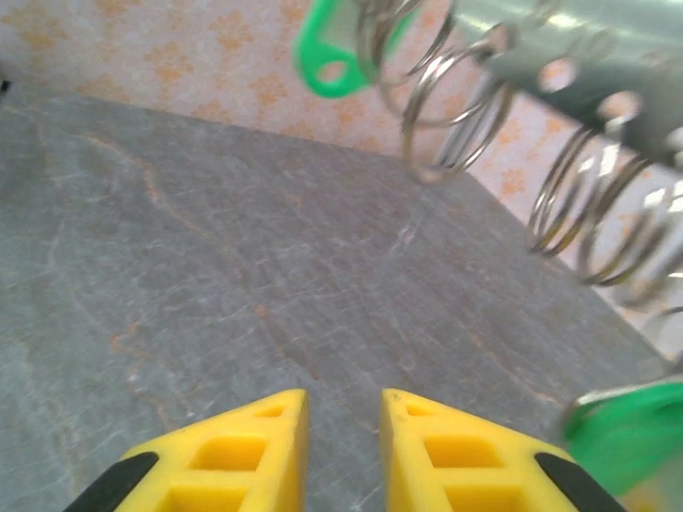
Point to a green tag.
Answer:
(331,48)

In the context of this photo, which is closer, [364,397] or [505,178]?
[364,397]

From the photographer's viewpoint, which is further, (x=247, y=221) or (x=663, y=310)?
(x=663, y=310)

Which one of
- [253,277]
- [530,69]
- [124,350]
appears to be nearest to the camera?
[530,69]

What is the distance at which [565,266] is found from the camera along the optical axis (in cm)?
63.5

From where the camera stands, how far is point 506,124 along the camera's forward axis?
0.777m

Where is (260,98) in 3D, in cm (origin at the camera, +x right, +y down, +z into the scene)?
(-12.9, -23.4, 63.1)

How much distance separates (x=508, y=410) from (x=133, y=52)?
0.589 metres

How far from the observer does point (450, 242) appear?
0.541m

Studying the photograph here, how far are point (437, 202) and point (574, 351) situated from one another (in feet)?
0.919

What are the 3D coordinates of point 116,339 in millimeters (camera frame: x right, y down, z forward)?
(-142, 54, 256)

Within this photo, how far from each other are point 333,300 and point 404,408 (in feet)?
0.938

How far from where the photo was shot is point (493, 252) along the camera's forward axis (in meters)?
0.571

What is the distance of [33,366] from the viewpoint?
225 mm

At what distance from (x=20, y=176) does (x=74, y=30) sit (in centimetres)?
26.1

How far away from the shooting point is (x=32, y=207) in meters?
0.312

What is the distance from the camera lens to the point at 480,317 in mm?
433

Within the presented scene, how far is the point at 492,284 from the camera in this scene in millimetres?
498
